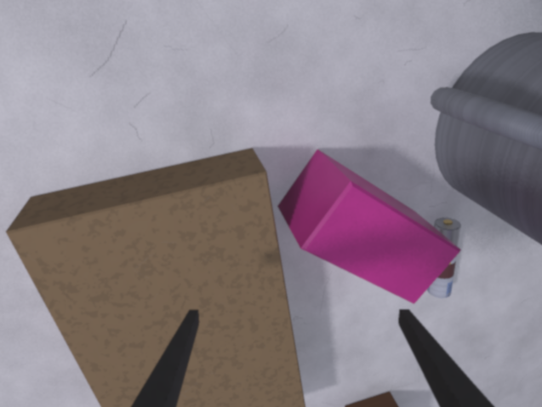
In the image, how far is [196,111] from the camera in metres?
0.178

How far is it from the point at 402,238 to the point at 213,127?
0.324 feet

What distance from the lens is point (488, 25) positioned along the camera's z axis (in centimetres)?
19.2

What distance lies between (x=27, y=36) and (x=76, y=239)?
7.9cm

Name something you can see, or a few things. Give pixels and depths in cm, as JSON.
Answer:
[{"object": "battery", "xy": [447, 276], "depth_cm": 24.0}, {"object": "block", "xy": [364, 229], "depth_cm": 17.3}, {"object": "box", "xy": [162, 268], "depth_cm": 17.1}]

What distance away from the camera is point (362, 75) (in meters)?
0.188

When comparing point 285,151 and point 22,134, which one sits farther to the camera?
point 285,151

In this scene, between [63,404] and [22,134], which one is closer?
[22,134]

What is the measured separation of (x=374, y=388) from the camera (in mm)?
294

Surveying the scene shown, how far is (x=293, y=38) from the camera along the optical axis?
0.572 ft

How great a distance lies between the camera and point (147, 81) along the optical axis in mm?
168

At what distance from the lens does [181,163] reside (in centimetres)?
18.7

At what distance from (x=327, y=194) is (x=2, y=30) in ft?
0.459

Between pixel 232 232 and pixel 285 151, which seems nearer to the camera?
pixel 232 232

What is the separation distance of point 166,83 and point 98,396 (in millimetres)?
151

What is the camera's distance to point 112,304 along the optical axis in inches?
6.82

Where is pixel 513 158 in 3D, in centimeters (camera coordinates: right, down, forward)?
(9.9, -1.8, 16.3)

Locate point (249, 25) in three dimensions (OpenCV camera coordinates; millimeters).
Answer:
(-9, -75, 168)
